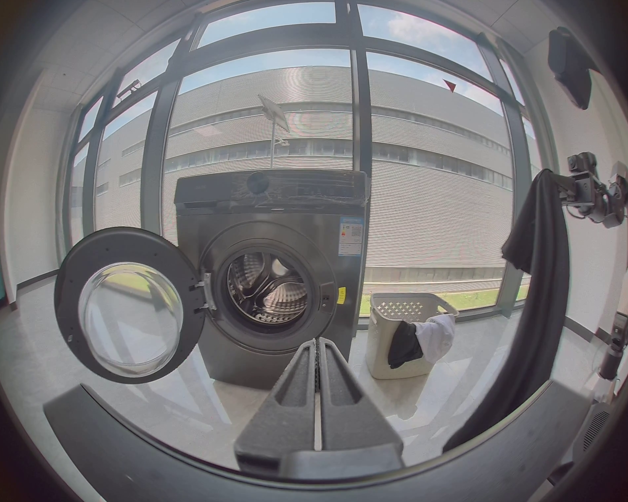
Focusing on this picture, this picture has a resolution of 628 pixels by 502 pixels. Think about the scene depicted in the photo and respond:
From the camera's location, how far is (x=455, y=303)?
3.522ft

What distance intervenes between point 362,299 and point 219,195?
3.222ft

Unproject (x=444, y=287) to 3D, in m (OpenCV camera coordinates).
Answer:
(0.942, 0.266, 1.050)

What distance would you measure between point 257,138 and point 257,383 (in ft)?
4.29

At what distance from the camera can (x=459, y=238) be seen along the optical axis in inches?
38.55

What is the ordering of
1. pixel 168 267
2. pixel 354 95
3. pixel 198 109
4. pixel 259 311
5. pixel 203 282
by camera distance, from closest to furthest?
pixel 168 267
pixel 203 282
pixel 259 311
pixel 354 95
pixel 198 109

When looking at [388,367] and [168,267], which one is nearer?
[168,267]

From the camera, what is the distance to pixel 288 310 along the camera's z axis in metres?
0.58

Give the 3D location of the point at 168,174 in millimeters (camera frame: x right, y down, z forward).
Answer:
(-1115, -588, 1001)

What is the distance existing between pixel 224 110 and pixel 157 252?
44.79 inches

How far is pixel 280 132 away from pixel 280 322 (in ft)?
3.43

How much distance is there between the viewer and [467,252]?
994 millimetres

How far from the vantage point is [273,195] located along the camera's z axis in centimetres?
43.9

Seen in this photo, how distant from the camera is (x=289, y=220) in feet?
1.51

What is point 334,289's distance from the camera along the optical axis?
502 mm

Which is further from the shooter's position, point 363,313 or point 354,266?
point 363,313

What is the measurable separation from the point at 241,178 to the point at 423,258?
1117 mm

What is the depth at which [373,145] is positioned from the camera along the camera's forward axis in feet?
2.92

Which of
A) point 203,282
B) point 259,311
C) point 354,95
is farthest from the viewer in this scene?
point 354,95

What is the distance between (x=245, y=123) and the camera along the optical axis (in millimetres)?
912

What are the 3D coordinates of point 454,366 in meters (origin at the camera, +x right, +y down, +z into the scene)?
(0.748, 0.620, 0.644)

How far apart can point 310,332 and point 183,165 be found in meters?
1.38

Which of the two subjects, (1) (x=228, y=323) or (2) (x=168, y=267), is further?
(1) (x=228, y=323)
